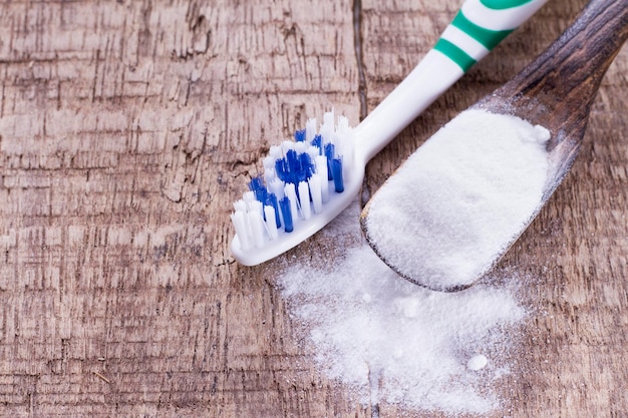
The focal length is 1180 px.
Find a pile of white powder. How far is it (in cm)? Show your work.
Position in the image: (398, 328)
Endpoints: (280, 276), (505, 378)
Size in pixels = sqrt((505 - 280)**2 + (378 - 276)**2) = 247 px
Actual size ~ 4.7 cm
Depth = focal length * actual size / size in pixels = 1180 * 4.7 / 247 = 22.5 cm
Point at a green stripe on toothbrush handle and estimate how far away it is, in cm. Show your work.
Position in the image: (480, 31)
Endpoints: (453, 20), (501, 40)
Size in pixels = sqrt((501 - 453)**2 + (40 - 20)**2) = 52 px
Actual size ~ 1.1 cm
Depth = focal length * actual size / size in pixels = 1180 * 1.1 / 52 = 25.0 cm
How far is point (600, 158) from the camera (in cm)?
24.7
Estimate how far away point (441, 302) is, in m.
0.230
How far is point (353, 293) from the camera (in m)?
0.230
